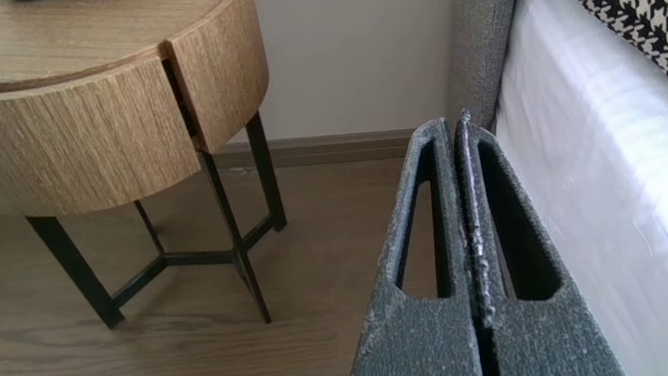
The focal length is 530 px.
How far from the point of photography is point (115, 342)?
102.4cm

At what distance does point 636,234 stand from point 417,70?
78.1 centimetres

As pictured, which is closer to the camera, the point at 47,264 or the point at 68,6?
the point at 68,6

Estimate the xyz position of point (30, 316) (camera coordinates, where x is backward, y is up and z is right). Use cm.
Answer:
(-107.9, -23.6, -55.2)

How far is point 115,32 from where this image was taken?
1.933ft

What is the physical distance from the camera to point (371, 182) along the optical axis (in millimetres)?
1200

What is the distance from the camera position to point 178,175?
642 millimetres

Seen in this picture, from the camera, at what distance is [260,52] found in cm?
69.8

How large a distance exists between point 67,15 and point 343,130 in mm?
707

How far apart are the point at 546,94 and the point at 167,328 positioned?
31.12 inches

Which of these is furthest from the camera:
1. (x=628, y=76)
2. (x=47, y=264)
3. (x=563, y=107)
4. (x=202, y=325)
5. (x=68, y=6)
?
(x=47, y=264)

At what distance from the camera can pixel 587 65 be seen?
1.627 ft

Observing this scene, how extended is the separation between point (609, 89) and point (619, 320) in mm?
210

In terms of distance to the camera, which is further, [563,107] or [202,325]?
[202,325]

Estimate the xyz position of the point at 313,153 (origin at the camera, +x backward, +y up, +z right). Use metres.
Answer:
(-1.254, 0.082, -0.041)

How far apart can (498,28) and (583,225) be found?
334mm

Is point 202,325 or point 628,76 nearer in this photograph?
point 628,76

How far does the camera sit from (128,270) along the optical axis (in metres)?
1.13

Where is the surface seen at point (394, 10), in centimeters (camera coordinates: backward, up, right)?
(-101.1, 34.6, 12.0)

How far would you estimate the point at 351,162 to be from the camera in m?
1.25

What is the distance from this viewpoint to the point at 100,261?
1.15 m

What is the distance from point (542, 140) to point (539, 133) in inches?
0.72

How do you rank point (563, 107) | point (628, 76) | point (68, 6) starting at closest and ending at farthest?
1. point (628, 76)
2. point (563, 107)
3. point (68, 6)
